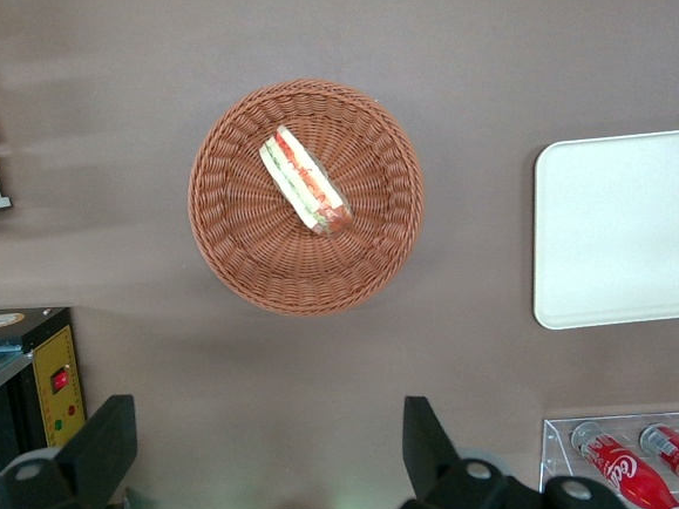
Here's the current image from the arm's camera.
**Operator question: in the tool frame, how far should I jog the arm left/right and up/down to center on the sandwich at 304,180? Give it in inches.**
right: 0.4 inches / up: 3.1 inches

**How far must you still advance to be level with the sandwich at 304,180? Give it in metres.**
0.365 metres

